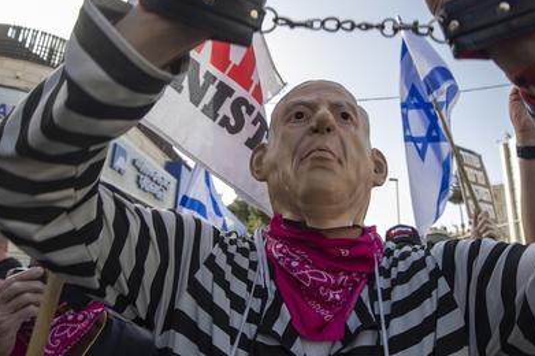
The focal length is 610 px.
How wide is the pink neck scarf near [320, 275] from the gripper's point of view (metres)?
Approximately 0.170 metres.

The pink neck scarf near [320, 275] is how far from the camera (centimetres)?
Looks like 88.5 centimetres.

